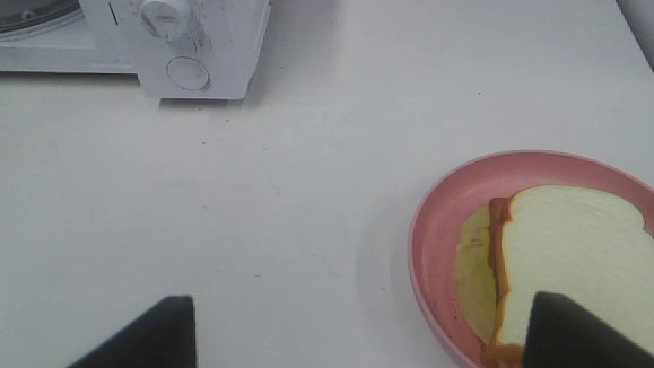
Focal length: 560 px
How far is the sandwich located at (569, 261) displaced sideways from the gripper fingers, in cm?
right: 13.7 cm
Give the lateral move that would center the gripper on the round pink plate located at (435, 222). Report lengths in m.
right: 0.062 m
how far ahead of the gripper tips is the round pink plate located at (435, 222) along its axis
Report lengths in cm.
28.4 cm
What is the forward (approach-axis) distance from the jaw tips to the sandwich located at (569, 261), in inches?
8.5 in
